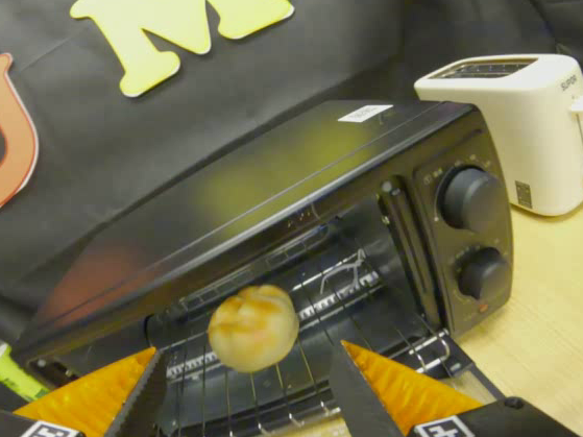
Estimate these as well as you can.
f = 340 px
- The round golden bread roll at pixel [253, 328] or the white pop-up toaster at pixel [525, 129]: which one is nearer the camera?
- The round golden bread roll.
- Are the camera and the spot at [503, 281] separated by more than 6 inches? Yes or no?
- Yes.
- Which would the camera see as farther away: the black toaster oven at pixel [300, 181] or the spot at [363, 48]?
- The spot at [363, 48].
- what depth is the spot at [88, 94] at
- About 19.0 inches.
